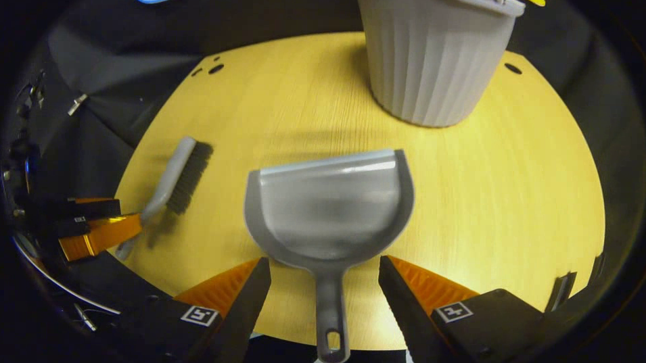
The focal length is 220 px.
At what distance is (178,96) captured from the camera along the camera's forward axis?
443mm

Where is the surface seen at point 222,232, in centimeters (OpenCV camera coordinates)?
(-14.0, 8.3, 27.2)

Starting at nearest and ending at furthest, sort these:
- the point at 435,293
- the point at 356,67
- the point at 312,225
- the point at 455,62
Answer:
the point at 435,293 < the point at 455,62 < the point at 312,225 < the point at 356,67

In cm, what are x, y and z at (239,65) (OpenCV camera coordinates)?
(-20.3, -32.0, 42.8)

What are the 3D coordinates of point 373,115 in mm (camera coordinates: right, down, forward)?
(76, -111, 305)

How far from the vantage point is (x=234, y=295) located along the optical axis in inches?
3.71

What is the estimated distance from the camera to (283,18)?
1.191 ft

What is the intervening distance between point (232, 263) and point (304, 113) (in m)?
0.277

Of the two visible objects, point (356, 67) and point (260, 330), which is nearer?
point (260, 330)

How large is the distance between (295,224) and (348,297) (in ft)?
0.382

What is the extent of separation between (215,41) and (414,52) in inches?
22.53

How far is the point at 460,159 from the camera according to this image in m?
0.249

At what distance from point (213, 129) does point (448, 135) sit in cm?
40.4

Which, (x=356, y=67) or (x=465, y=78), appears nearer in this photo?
(x=465, y=78)

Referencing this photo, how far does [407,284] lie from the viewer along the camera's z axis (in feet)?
0.343

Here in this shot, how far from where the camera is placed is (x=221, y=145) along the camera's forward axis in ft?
1.114

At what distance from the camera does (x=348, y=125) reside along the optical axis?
30.7 centimetres

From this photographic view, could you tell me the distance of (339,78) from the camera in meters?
0.351

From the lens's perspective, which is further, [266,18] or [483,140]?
[266,18]

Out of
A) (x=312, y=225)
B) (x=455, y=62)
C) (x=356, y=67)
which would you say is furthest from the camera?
(x=356, y=67)

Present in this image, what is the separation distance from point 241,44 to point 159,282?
673 mm

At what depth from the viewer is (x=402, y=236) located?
226 millimetres

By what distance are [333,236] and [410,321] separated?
0.162 meters
